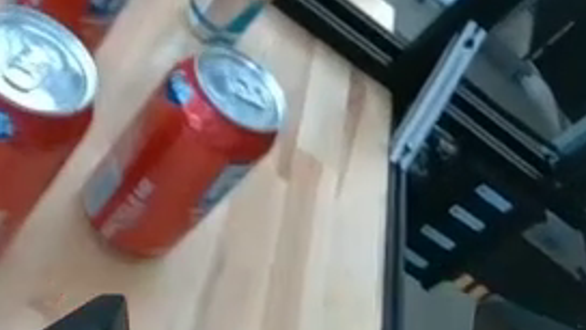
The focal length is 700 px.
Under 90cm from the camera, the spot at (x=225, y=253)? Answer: yes
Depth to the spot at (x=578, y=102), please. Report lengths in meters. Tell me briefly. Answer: The depth of the spot at (x=578, y=102) is 3.192m.
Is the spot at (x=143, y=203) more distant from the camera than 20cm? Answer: yes
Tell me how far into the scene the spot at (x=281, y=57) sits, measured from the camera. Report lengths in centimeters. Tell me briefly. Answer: From the viewpoint of this photo, the spot at (x=281, y=57) is 64.0cm away.
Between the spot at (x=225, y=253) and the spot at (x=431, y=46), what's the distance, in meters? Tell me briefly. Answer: The actual distance between the spot at (x=225, y=253) and the spot at (x=431, y=46) is close to 0.359m.
